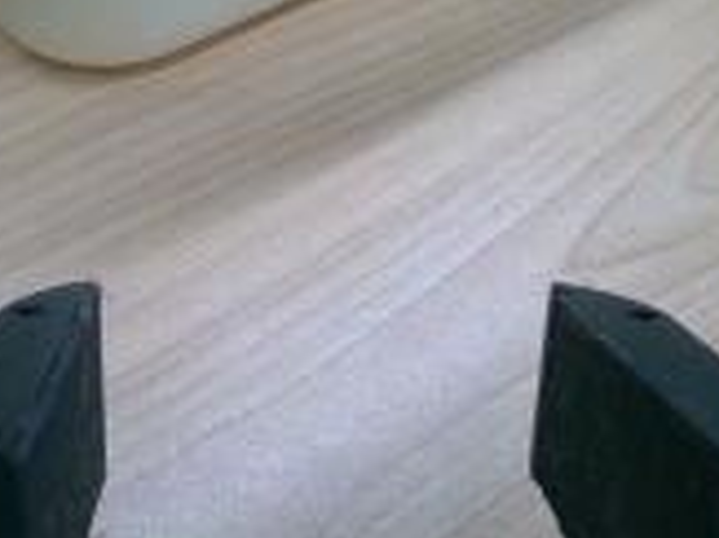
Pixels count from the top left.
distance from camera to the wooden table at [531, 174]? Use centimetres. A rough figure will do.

18

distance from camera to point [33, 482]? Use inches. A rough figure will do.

3

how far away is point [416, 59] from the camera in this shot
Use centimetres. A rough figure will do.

20

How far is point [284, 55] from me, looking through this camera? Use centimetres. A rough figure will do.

19

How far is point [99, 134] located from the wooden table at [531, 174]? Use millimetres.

79

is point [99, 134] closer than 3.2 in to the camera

No.

